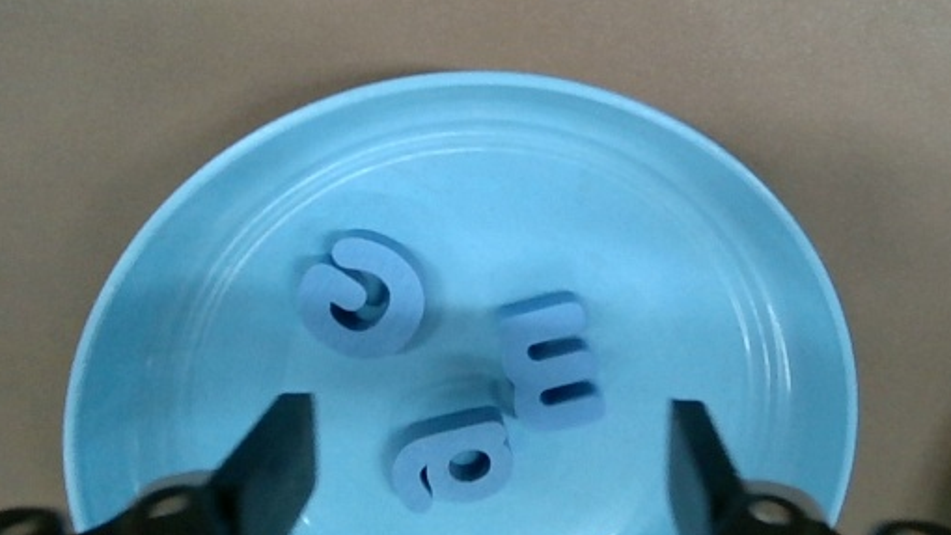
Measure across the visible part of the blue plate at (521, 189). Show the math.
True span ≈ 18.2 cm
Edge pixels: (81, 341), (849, 341)
Apparent span = 849 − 81 = 768 px
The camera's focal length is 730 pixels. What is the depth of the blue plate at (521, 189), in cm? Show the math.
Distance = focal length × true span / apparent span = 730 × 18.2 / 768 = 17.3 cm
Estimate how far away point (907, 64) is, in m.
0.20
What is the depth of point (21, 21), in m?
0.17
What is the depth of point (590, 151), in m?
0.18
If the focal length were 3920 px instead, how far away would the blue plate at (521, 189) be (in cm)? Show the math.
Distance = focal length × true span / apparent span = 3920 × 18.2 / 768 = 92.9 cm
